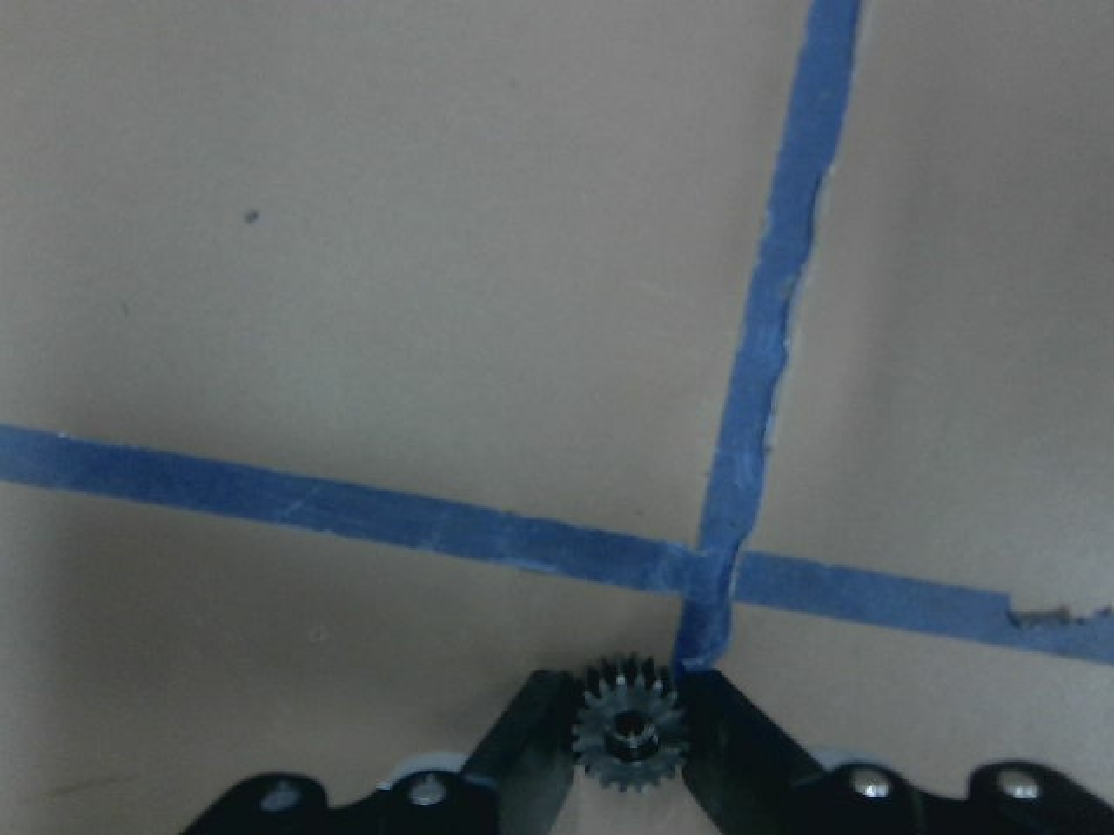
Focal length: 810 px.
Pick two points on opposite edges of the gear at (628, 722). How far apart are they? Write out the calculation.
Physical size ≈ 1.9 cm
Opposite edges: (577, 722), (683, 722)
Size in pixels = 683 − 577 = 106 px
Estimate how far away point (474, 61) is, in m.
0.138
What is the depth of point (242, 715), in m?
0.152
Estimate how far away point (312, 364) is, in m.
0.144
